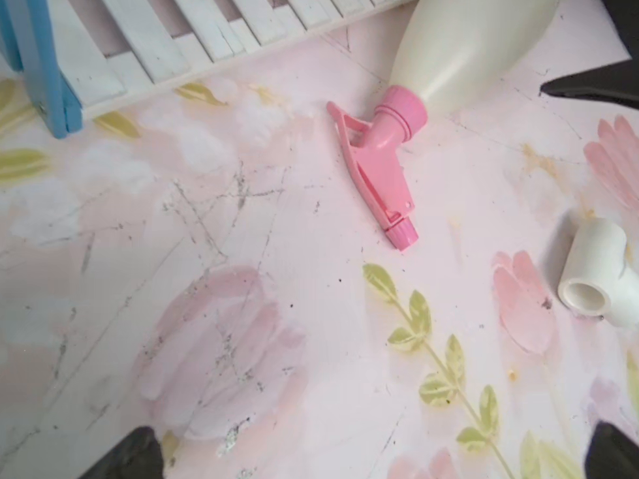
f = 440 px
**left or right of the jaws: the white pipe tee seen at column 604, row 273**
right

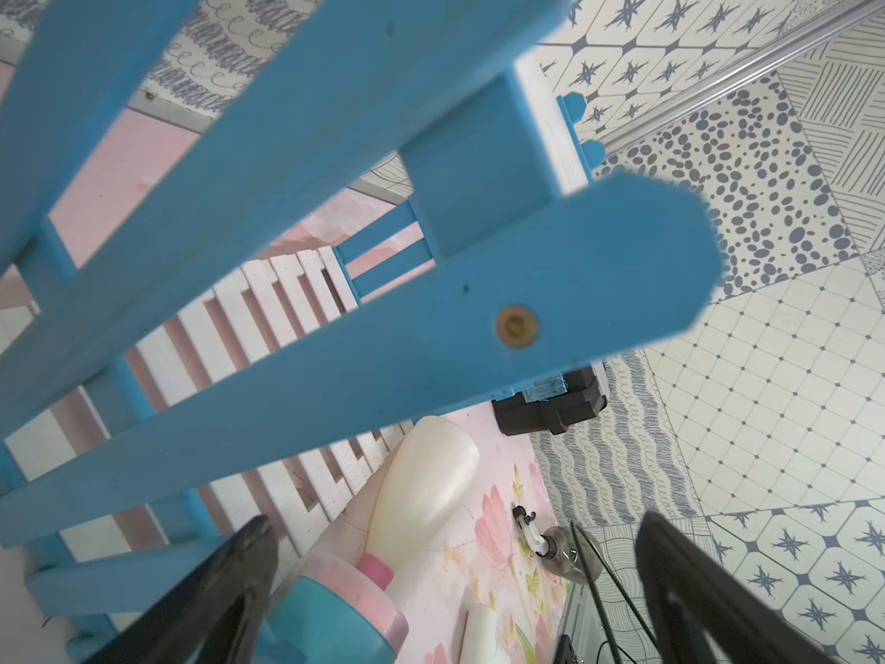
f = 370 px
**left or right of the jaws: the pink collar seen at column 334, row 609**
left

